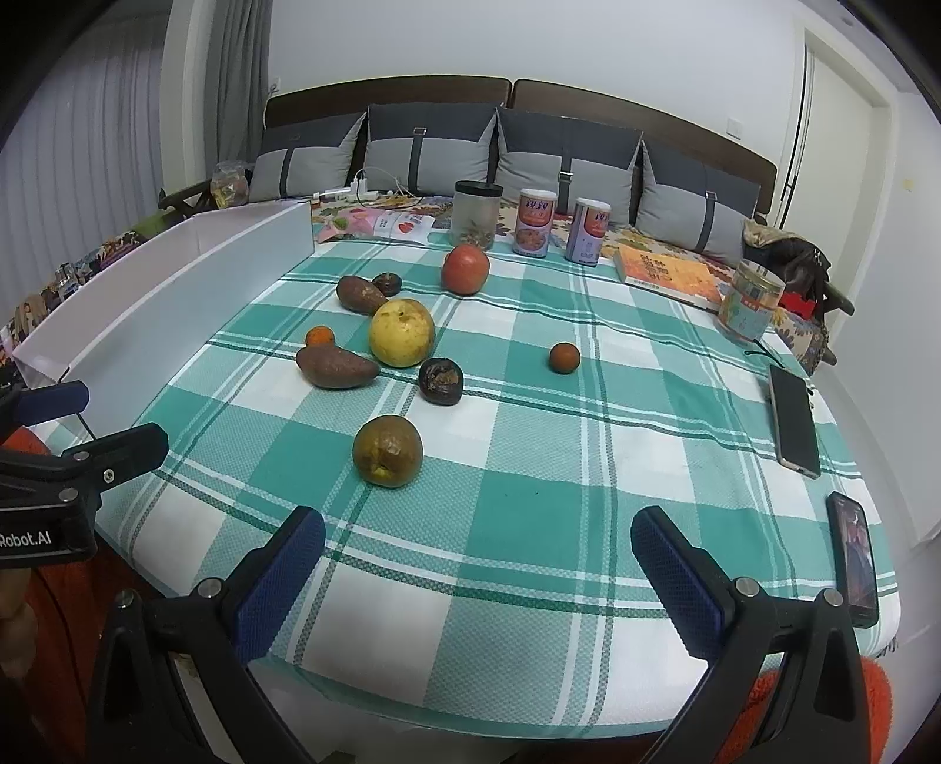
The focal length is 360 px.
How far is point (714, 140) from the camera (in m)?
1.012
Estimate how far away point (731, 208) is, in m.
1.039
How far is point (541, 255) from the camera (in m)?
0.604
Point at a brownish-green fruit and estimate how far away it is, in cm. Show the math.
Pixel: (387, 451)
Endpoints: (387, 415), (387, 488)
Span in the image = 488 − 415 = 73 px
True span ≈ 4.9 cm
Depth = focal length × true span ÷ span in the image = 360 × 4.9 ÷ 73 = 24.2 cm
